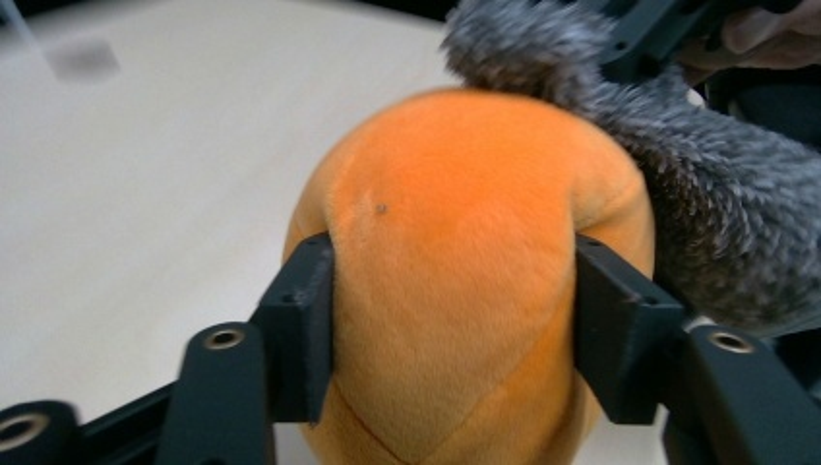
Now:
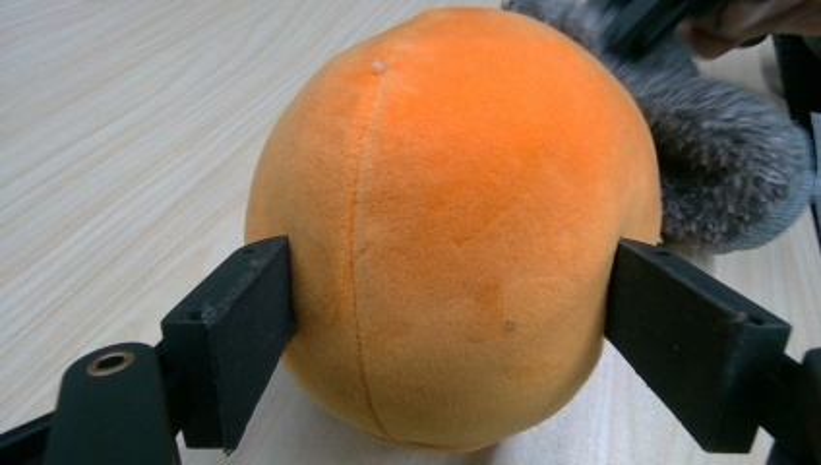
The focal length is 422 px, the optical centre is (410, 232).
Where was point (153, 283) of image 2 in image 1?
[100, 378]
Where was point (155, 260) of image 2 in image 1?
[105, 352]
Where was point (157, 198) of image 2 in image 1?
[113, 286]
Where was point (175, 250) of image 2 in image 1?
[125, 342]
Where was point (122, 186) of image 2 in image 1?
[80, 274]
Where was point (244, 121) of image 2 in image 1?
[206, 204]
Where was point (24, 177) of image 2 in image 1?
out of view
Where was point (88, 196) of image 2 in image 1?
[43, 285]
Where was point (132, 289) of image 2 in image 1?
[78, 385]
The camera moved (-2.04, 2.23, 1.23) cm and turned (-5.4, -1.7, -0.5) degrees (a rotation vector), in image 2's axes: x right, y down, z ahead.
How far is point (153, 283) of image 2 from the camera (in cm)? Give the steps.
In image 1: (100, 378)
Lens distortion: small
With the camera's turn undone = (100, 378) rotated by (5.4, 1.7, 0.5) degrees = (126, 330)
Shift in y = 330 − 283 = 47 px
Pixels from centre = 330 − 232 = 98 px
Depth = (focal length × move down − pixels from centre × move ahead) ÷ shift = (422 × 2.23 − 98 × 1.23) ÷ 47 = (941.06 − 120.54) ÷ 47 = 820.52 ÷ 47 = 17.5 cm
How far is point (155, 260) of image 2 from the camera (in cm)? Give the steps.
In image 1: (105, 352)
Lens distortion: small
With the camera's turn undone = (105, 352) rotated by (5.4, 1.7, 0.5) degrees = (129, 306)
Shift in y = 306 − 260 = 46 px
Pixels from centre = 306 − 232 = 74 px
Depth = (focal length × move down − pixels from centre × move ahead) ÷ shift = (422 × 2.23 − 74 × 1.23) ÷ 46 = (941.06 − 91.02) ÷ 46 = 850.04 ÷ 46 = 18.5 cm
